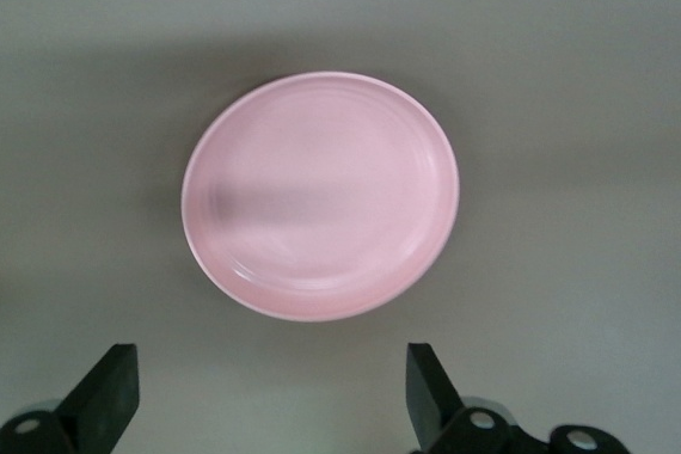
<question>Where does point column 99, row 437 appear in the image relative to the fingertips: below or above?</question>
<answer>below</answer>
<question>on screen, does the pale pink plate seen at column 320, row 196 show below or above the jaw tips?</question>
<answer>above</answer>
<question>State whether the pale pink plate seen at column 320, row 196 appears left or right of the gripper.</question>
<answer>right</answer>
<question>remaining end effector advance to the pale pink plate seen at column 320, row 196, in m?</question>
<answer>0.189</answer>
